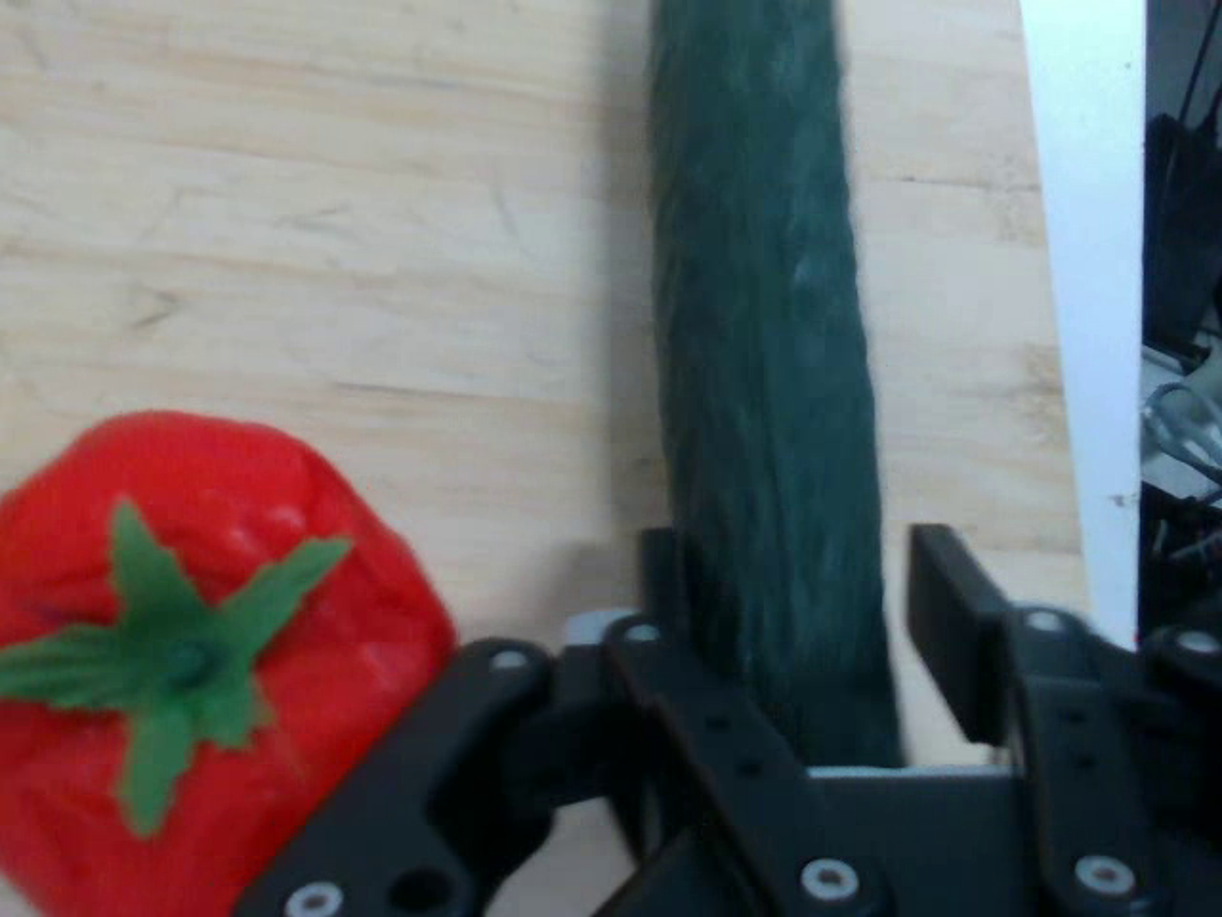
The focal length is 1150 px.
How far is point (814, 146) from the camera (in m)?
0.19
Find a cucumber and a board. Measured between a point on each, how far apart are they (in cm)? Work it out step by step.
Cucumber: at (764, 344), depth ≈ 17.6 cm
Board: at (289, 230), depth ≈ 23.0 cm
Gap across the image ≈ 9.1 cm
Depth gap = 23.0 - 17.6 = 5.4 cm
Total distance = √(gap across the image² + depth gap²) = √(9.1² + 5.4²) = 10.6 cm
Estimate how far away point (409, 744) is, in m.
0.12
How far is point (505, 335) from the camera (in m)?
0.23
